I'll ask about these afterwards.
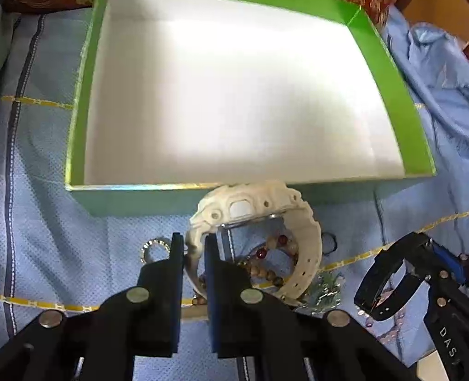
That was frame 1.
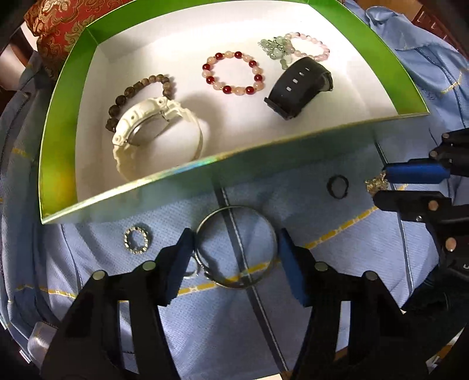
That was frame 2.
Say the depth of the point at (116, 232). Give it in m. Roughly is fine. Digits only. 0.11
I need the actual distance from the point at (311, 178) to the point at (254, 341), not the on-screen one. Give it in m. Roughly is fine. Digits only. 0.12
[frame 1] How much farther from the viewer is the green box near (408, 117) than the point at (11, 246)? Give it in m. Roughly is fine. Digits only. 0.08
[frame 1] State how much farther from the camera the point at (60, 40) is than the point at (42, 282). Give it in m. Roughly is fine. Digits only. 0.06
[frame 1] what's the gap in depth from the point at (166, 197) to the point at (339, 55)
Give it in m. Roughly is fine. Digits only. 0.14
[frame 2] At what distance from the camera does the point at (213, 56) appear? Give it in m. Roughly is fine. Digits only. 0.13
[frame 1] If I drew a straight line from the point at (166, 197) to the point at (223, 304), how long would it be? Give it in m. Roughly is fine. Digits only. 0.09
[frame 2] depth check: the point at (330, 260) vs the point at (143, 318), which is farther point at (330, 260)
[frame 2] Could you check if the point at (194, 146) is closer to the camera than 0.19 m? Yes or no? yes
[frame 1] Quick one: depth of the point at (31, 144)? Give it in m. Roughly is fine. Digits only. 0.17
